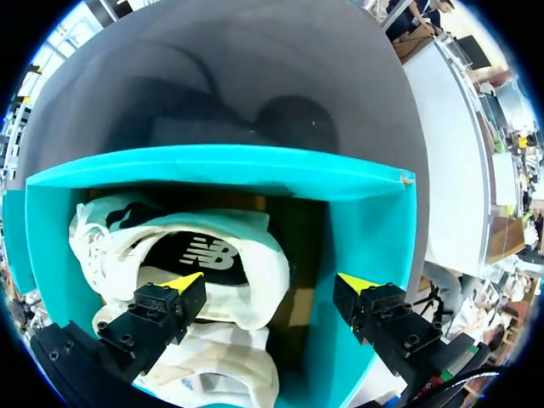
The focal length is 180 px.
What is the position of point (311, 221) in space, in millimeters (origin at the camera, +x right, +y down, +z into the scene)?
(48, 16, 207)

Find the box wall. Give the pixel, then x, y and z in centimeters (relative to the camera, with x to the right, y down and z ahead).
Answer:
(361, 230), at (7.1, 1.8, 12.6)

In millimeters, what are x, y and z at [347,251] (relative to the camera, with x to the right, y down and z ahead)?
(68, 39, 147)

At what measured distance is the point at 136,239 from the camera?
0.092 meters

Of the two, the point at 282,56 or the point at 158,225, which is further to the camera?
the point at 282,56

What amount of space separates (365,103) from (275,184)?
0.235m

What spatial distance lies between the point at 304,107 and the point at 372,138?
0.111 metres

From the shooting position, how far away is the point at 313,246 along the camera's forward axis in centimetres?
20.9

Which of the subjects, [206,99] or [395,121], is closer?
[206,99]

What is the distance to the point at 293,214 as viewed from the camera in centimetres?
20.5

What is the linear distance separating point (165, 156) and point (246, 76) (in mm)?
214

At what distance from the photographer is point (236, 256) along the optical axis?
6.21 inches

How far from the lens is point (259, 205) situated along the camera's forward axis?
0.202 metres

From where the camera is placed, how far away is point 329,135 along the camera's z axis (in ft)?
0.708

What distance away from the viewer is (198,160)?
0.069 meters

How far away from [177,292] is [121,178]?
97 millimetres

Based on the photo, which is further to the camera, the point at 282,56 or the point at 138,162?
the point at 282,56

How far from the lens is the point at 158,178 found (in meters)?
0.104
